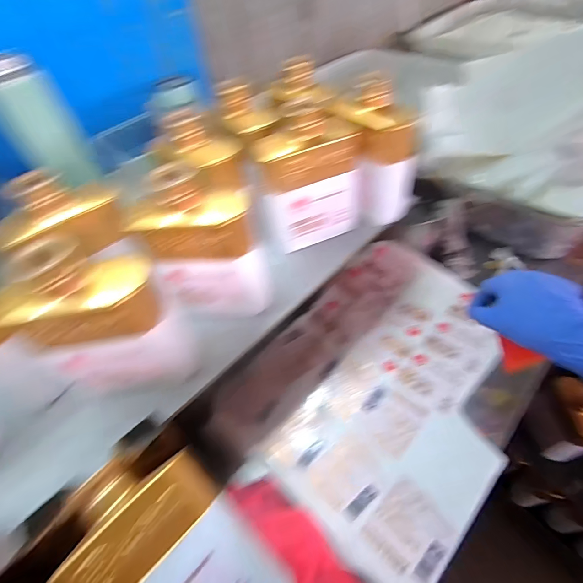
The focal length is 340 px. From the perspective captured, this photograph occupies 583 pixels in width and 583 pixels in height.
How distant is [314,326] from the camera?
0.506 m

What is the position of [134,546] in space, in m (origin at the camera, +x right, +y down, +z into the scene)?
(-0.110, 0.179, 0.238)

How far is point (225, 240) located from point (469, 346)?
0.351 meters

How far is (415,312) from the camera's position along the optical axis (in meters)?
0.501

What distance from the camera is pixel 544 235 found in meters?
0.510

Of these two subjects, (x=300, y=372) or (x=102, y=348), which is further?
(x=300, y=372)

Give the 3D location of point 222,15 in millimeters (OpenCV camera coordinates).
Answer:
(-152, -611, 751)

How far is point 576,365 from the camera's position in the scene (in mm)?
287

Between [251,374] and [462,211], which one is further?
[462,211]

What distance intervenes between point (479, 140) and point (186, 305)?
704 mm

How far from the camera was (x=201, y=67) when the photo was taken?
581mm

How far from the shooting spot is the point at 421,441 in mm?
385

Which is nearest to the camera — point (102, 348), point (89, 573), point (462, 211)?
point (89, 573)

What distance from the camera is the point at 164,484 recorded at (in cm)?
25.4

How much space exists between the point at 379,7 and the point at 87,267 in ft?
2.842

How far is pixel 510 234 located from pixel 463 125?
0.320m

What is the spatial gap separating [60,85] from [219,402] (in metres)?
0.489

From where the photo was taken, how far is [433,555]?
1.055 ft

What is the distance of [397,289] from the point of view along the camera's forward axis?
0.530 metres

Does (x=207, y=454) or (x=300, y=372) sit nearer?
(x=207, y=454)

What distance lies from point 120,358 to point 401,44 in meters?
1.139

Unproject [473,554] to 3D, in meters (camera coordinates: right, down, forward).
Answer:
(0.421, 0.610, 0.786)

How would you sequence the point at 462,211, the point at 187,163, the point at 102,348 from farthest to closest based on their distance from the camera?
the point at 462,211, the point at 187,163, the point at 102,348
